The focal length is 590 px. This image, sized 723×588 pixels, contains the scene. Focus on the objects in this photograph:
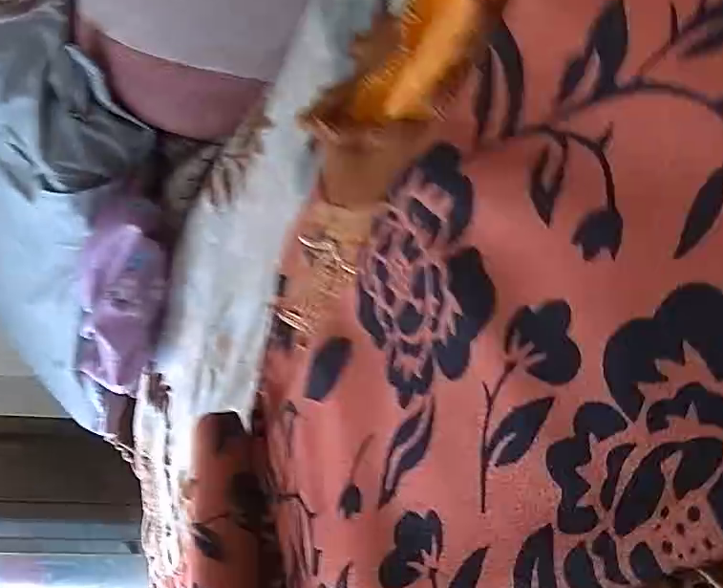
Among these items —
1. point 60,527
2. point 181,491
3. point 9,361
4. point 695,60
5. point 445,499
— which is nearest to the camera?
point 695,60

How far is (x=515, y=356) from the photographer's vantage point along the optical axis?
0.414ft

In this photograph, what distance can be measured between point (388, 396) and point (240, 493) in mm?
124

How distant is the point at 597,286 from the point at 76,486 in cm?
121.2

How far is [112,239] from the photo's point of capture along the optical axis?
0.524 meters

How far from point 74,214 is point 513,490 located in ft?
1.761

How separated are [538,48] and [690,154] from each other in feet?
0.185

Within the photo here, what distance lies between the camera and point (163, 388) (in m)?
0.614

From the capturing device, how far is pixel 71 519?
40.15 inches

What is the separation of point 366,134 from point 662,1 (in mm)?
125

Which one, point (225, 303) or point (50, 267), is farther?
point (50, 267)

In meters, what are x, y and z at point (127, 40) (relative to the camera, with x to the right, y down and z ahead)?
(-0.190, -0.227, 0.440)

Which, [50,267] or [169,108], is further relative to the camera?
[50,267]

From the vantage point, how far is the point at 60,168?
50.6 centimetres

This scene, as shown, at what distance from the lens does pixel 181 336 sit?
54.3 centimetres

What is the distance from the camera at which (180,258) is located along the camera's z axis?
0.542m

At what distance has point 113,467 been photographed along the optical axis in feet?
3.704

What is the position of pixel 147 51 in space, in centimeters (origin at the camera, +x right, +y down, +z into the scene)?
(-17.2, -21.4, 44.3)

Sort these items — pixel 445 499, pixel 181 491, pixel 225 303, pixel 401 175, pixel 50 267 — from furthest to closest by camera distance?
1. pixel 50 267
2. pixel 181 491
3. pixel 225 303
4. pixel 401 175
5. pixel 445 499

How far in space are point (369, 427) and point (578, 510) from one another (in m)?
0.087

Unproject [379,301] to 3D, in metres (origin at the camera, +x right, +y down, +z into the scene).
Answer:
(0.006, 0.002, 0.188)

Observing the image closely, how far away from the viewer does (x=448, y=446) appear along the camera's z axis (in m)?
0.143

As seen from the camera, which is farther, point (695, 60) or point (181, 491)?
point (181, 491)
